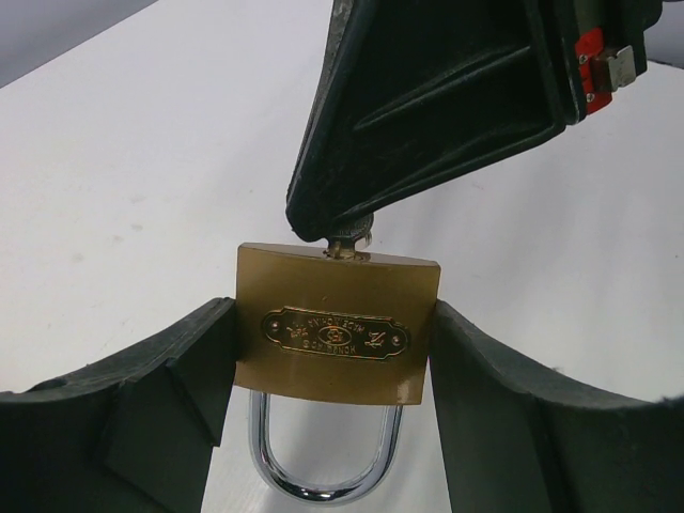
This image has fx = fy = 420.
<question>Camera distance of point [202, 146]? In cm, please. Format: JSON</question>
<answer>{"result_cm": 38.7}</answer>
<question>Report the depth value at point [67, 491]. In cm, please. Format: JSON</question>
<answer>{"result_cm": 6.2}</answer>
<question>For this image, determine the depth of point [79, 80]. In cm, please. Format: JSON</question>
<answer>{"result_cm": 44.5}</answer>
